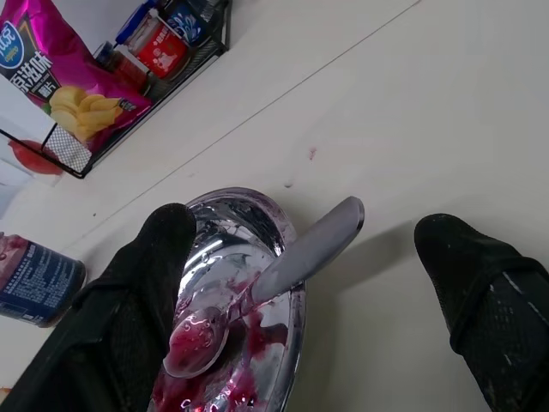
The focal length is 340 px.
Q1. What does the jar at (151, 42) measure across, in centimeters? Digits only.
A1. 5.4

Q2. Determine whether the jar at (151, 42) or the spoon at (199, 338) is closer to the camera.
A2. spoon

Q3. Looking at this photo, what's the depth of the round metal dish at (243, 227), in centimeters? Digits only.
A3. 16.1

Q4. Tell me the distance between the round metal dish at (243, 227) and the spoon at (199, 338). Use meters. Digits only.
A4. 0.054

